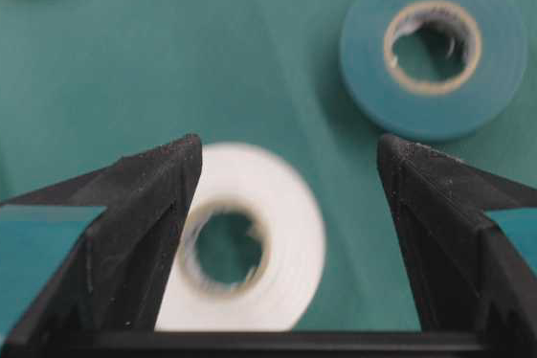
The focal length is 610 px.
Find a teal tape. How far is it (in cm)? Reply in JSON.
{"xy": [412, 114], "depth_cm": 23.1}
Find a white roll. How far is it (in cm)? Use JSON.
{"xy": [245, 179], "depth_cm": 23.5}
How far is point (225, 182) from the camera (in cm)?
23.6
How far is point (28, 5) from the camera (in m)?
0.284
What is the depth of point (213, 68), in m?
0.265
